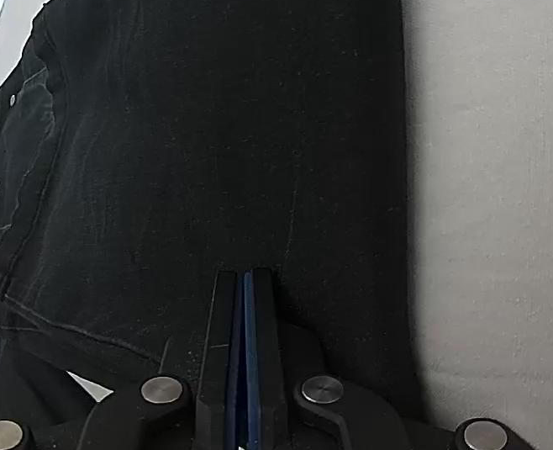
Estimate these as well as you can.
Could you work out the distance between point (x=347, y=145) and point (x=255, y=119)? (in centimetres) 3 centimetres
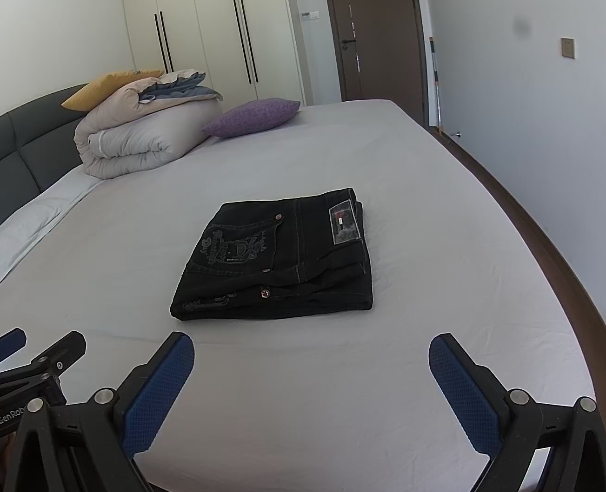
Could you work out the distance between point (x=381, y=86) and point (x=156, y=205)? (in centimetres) 267 centimetres
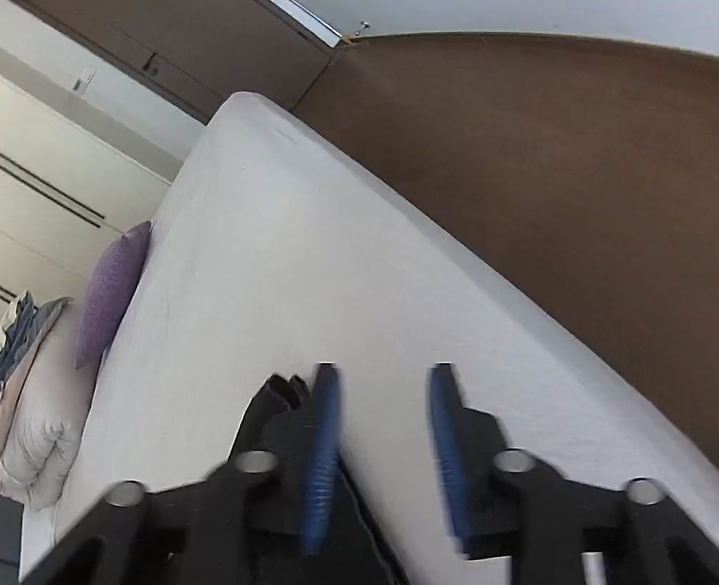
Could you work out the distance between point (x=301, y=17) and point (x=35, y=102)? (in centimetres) 169 centimetres
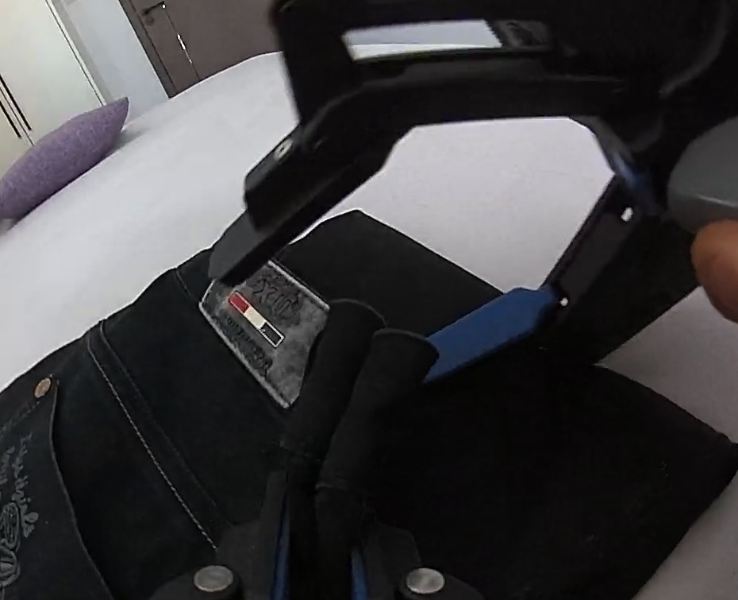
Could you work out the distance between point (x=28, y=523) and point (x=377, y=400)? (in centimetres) 16 centimetres
